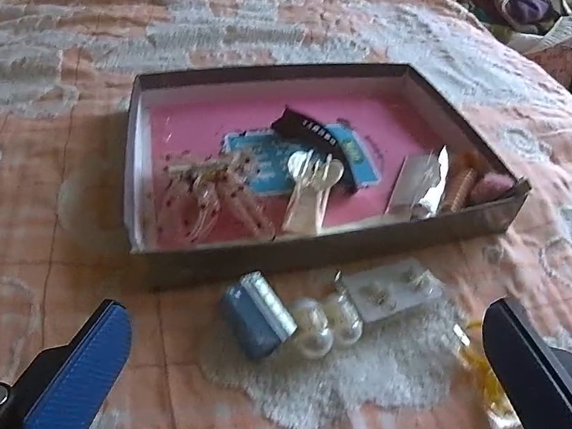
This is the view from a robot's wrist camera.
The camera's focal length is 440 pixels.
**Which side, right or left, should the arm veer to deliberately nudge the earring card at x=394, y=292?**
right

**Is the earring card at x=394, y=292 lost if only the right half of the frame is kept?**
no

